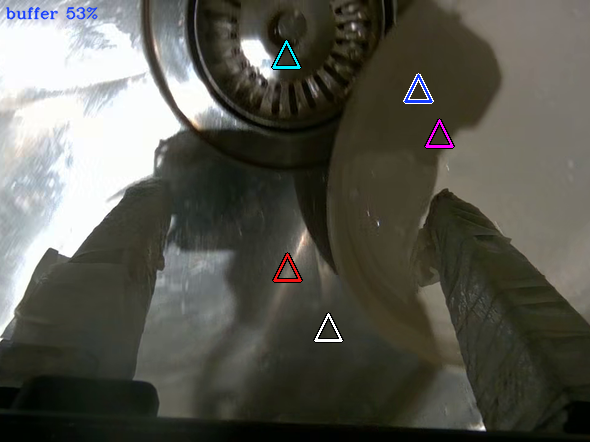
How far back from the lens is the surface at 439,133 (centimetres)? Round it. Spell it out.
twenty centimetres
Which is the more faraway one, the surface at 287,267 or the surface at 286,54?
the surface at 287,267
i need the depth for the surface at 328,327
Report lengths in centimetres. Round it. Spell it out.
twenty-two centimetres
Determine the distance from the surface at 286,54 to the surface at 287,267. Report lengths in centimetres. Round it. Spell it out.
ten centimetres
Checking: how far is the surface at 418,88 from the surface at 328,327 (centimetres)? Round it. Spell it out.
thirteen centimetres
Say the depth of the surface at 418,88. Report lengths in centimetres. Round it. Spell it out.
nineteen centimetres
